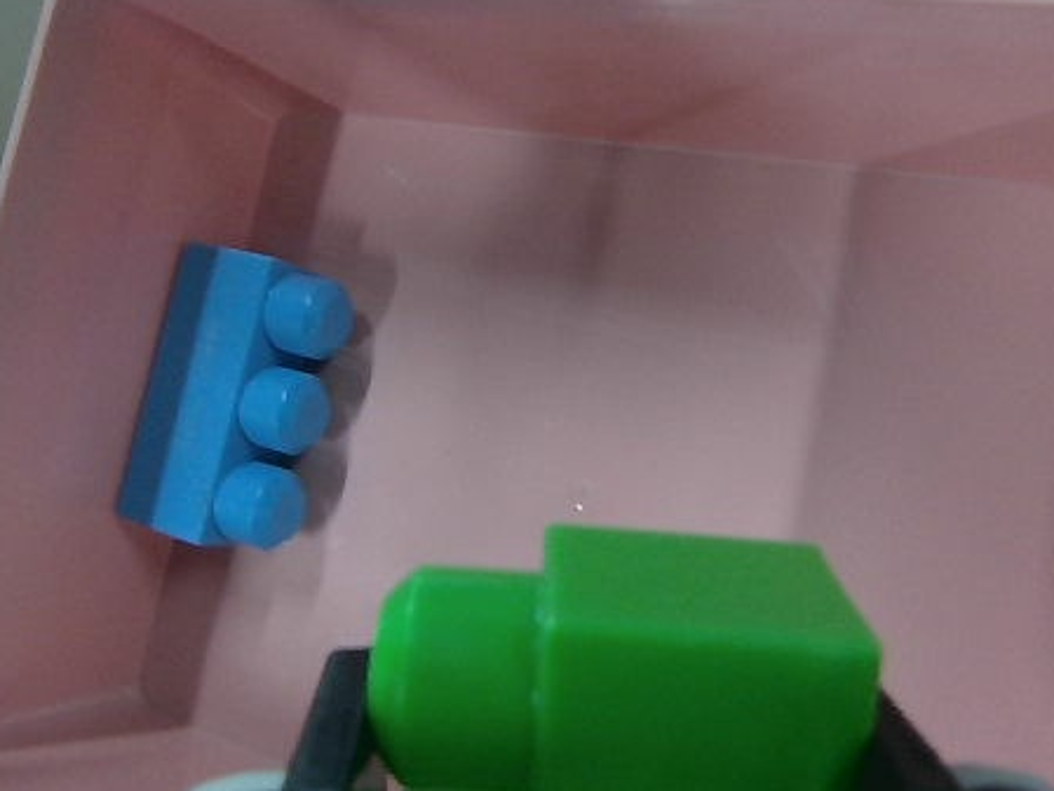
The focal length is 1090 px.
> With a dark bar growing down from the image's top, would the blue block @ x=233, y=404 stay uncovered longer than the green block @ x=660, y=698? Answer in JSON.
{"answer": "no"}
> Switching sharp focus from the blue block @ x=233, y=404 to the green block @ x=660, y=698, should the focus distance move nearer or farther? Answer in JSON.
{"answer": "nearer"}
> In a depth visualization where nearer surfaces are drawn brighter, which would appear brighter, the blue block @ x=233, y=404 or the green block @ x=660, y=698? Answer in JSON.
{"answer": "the green block"}
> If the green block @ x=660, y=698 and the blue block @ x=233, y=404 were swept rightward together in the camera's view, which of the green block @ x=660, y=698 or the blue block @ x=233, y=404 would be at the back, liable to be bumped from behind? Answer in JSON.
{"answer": "the blue block"}
